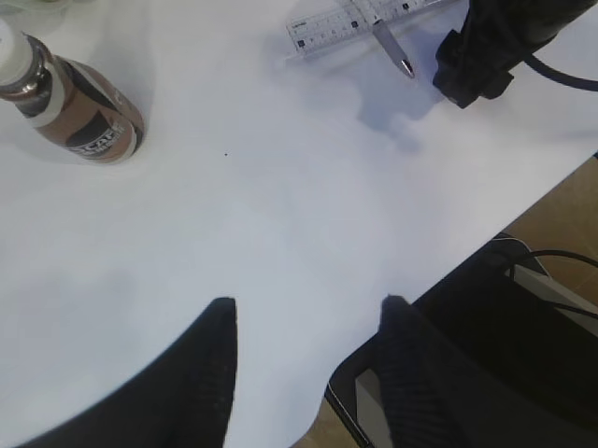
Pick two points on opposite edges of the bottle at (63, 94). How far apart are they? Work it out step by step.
Physical size: about 5.0 cm
Endpoints: (42, 134), (80, 63)
Size in the image = sqrt((80 - 42)^2 + (134 - 63)^2) = 81 px
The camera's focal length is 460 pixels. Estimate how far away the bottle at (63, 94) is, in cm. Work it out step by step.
Depth = focal length * physical size / size in the image = 460 * 5.0 / 81 = 28.4 cm
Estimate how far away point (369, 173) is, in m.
0.387
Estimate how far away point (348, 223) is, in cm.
38.2
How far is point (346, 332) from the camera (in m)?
0.373
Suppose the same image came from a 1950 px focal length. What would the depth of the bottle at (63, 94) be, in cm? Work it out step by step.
Depth = focal length * physical size / size in the image = 1950 * 5.0 / 81 = 120.4 cm
